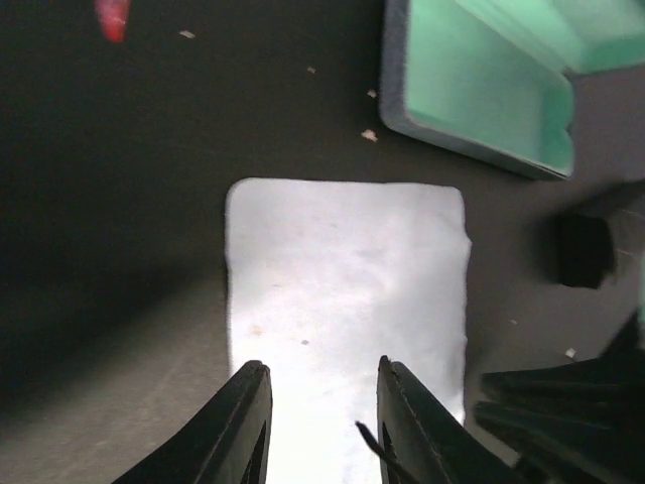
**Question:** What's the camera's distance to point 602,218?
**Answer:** approximately 10in

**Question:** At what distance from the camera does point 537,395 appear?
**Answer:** approximately 7in

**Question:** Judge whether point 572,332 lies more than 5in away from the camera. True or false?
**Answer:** true

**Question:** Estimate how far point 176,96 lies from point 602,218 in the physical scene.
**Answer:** approximately 11in

